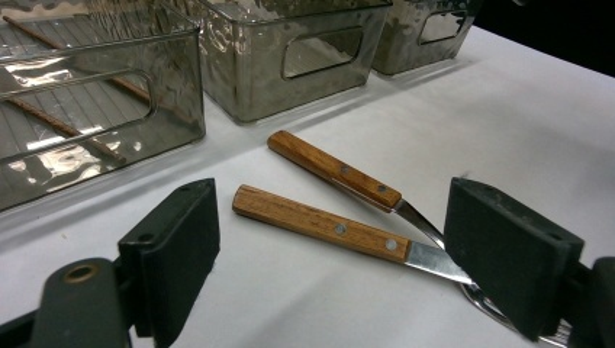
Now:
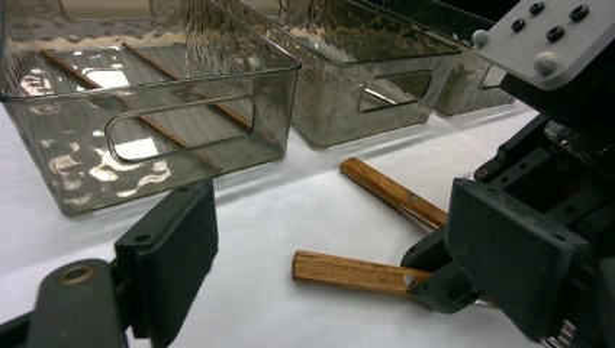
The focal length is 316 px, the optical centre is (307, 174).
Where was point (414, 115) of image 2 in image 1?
[350, 77]
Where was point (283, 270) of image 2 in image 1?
hidden
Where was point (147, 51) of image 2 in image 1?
[37, 26]
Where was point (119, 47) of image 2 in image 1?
[2, 22]
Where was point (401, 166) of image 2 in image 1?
[336, 134]
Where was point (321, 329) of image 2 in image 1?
[240, 331]
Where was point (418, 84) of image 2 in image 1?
[351, 43]
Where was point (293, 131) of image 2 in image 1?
[216, 106]
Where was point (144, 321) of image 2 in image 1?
on the gripper
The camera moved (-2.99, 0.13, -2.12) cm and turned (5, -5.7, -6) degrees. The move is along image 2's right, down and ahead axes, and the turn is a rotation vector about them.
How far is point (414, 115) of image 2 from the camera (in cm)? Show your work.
In image 1: (350, 77)
Lens distortion: small
With the camera's turn undone = (350, 77) rotated by (-5, 5.7, 6) degrees = (390, 111)
Shift in x = 390 − 414 = -24 px
Pixels from centre = 390 − 307 = 83 px
Depth = (focal length × move right − pixels from centre × move ahead) ÷ shift = (316 × (-2.99) − 83 × (-2.12)) ÷ (-24) = (-944.84 − (-175.96)) ÷ (-24) = -768.88 ÷ (-24) = 32.0 cm
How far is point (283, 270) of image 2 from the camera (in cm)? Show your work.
In image 1: hidden, so can't triangulate
Estimated depth ≈ 17.5 cm
